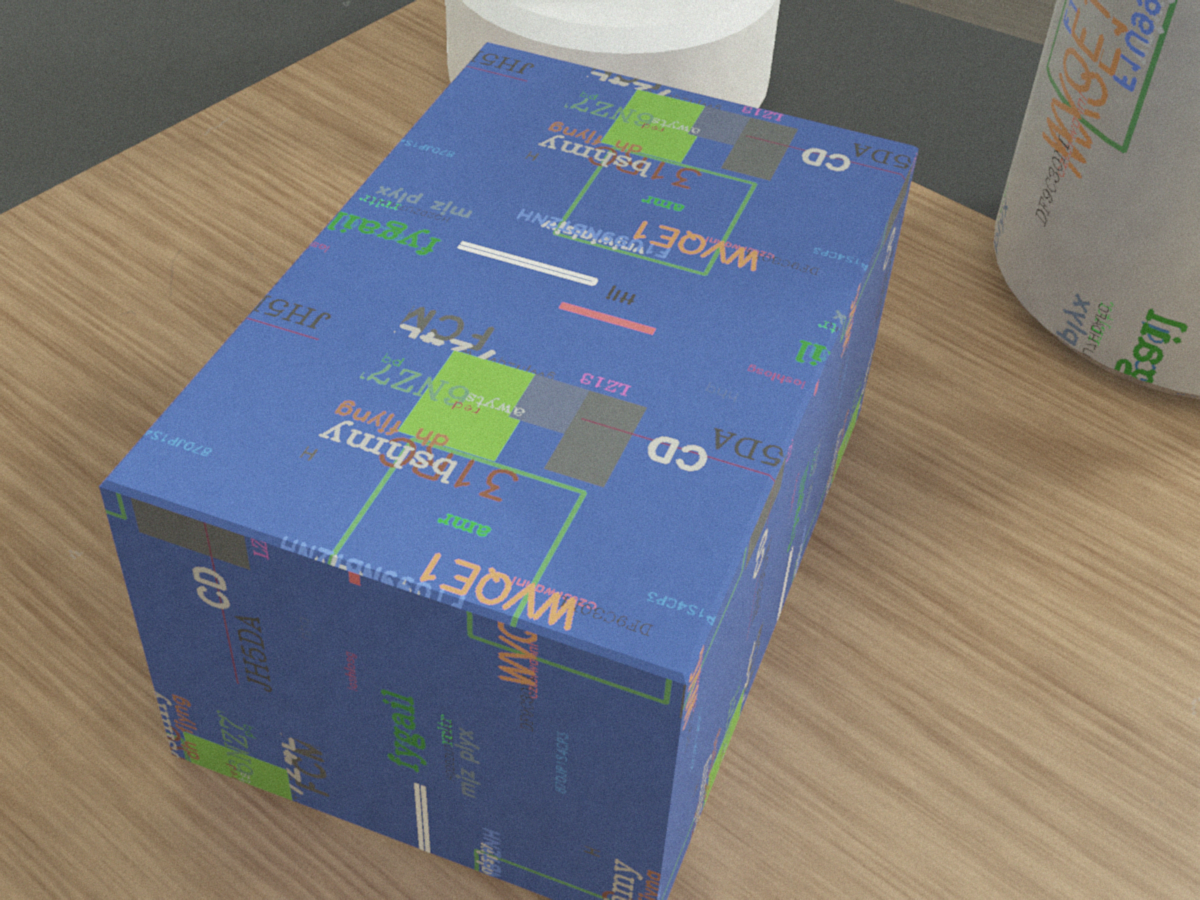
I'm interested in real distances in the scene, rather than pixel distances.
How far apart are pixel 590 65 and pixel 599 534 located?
0.17 metres

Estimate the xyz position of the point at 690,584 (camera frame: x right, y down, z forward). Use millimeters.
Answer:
(11, 16, 189)

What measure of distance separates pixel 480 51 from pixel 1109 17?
111mm

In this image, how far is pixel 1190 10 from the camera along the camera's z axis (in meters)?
0.26

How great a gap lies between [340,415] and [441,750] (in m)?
0.05

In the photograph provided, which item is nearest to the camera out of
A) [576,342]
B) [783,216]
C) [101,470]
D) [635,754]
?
[635,754]

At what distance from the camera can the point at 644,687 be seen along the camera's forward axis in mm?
182

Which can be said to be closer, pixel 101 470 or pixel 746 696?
pixel 746 696

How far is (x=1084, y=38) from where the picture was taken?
281mm

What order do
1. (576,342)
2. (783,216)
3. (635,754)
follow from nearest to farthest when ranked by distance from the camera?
(635,754) < (576,342) < (783,216)

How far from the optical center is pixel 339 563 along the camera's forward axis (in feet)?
0.62

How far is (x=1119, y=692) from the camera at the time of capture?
0.26 meters

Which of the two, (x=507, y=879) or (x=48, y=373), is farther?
(x=48, y=373)

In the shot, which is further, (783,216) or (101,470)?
(101,470)

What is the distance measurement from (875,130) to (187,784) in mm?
231

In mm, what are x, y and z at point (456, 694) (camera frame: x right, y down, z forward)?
(-18, 31, 198)

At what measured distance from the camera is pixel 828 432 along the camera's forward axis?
253 millimetres

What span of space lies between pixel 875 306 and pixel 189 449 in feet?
0.41

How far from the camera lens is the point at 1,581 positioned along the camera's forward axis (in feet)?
0.86

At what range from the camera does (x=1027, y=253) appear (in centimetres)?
31.3

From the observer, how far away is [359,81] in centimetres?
37.9

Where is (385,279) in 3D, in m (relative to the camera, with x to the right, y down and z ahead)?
(-0.032, -0.025, 0.228)

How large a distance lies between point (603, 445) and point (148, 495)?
0.193 ft
